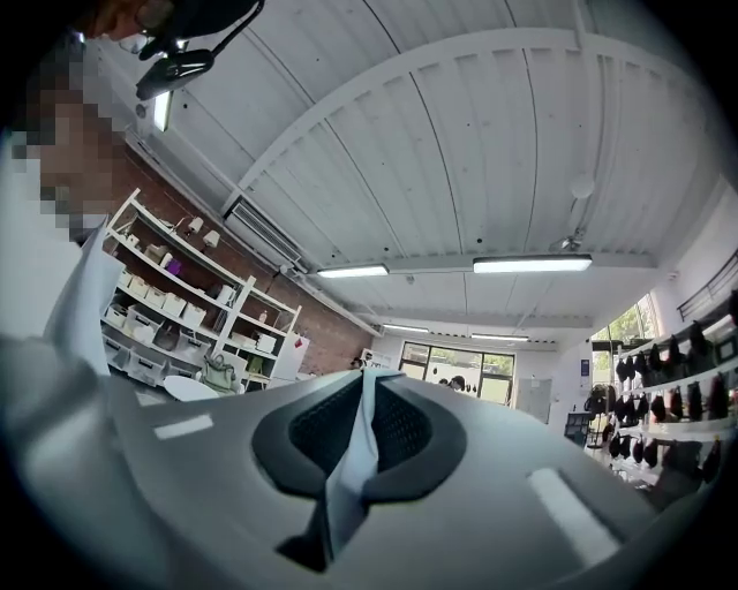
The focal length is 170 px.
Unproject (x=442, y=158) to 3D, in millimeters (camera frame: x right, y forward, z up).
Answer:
(606, 1124, 1024)

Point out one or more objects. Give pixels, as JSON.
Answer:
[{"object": "white ceiling", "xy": [486, 137]}]

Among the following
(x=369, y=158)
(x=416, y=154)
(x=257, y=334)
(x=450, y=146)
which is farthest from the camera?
(x=257, y=334)

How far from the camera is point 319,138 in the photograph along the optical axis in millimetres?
1233

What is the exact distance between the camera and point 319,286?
445.1cm

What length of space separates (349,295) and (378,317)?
1018 mm

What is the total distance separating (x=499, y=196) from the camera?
119.5cm

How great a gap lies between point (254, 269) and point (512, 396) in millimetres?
7050

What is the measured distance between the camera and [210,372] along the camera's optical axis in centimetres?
164.9

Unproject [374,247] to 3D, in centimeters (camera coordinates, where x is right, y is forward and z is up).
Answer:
(13.0, 241.5, 58.5)

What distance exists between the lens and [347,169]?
1.471 m

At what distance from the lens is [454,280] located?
8.258 ft

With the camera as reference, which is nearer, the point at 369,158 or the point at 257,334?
the point at 369,158

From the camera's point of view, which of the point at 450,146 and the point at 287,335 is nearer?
the point at 450,146

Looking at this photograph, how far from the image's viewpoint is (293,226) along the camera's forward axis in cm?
251.2

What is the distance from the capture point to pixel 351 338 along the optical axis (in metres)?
5.585

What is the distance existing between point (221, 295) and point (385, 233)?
240.8cm

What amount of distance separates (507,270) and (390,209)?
133.2cm
